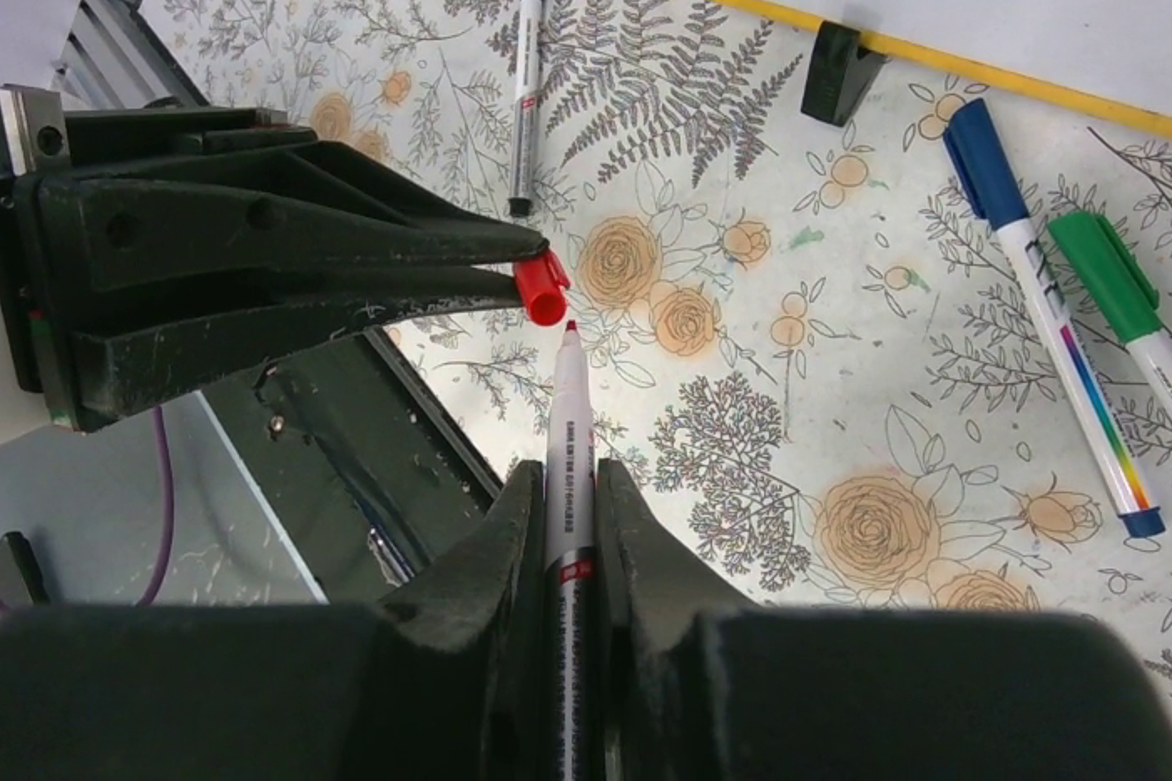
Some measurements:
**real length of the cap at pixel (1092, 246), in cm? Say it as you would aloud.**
four centimetres

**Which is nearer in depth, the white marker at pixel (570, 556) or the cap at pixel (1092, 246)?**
the white marker

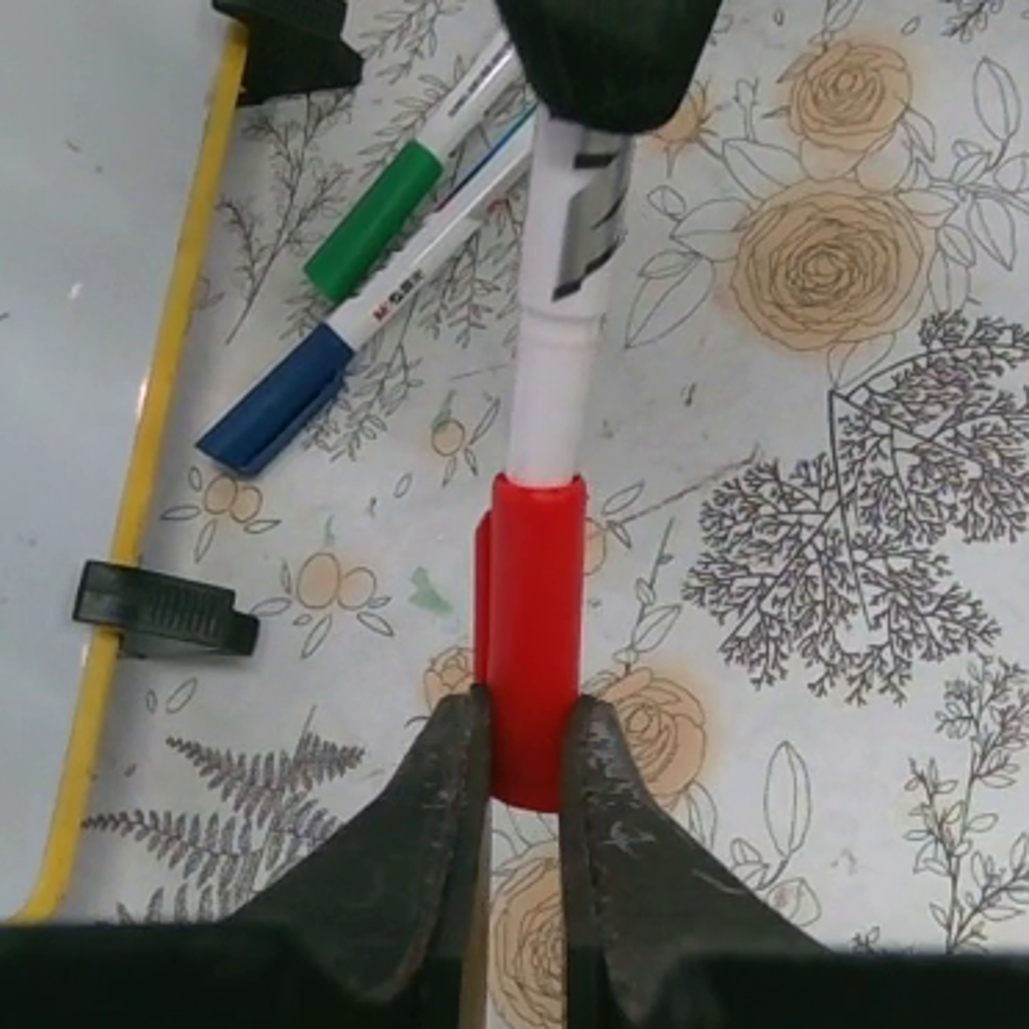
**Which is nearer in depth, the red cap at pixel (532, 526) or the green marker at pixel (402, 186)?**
the red cap

